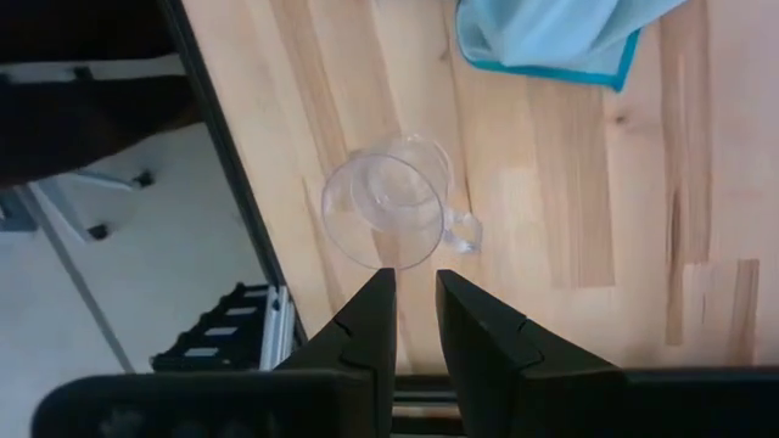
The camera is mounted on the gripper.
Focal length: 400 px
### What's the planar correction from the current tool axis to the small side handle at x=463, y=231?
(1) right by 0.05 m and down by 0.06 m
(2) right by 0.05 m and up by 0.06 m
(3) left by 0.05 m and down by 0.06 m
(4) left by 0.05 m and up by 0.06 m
1

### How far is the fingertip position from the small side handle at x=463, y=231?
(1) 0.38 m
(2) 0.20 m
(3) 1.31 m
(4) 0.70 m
2

